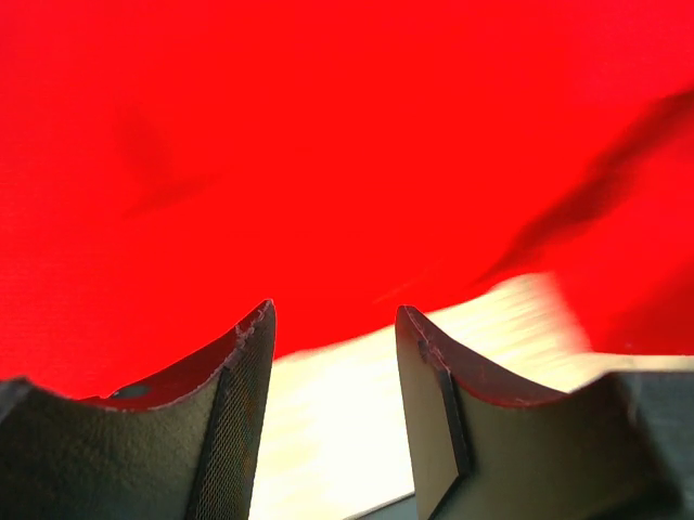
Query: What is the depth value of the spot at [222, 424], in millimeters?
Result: The spot at [222, 424] sits about 81 millimetres away.
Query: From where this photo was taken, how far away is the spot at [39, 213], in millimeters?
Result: Roughly 203 millimetres from the viewpoint.
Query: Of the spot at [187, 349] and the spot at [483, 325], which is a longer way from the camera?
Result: My answer is the spot at [483, 325].
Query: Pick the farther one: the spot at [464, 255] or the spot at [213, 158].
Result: The more distant is the spot at [464, 255].
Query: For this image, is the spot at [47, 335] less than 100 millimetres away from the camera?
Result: No.
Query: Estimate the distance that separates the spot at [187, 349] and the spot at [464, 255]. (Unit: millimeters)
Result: It comes to 176 millimetres.
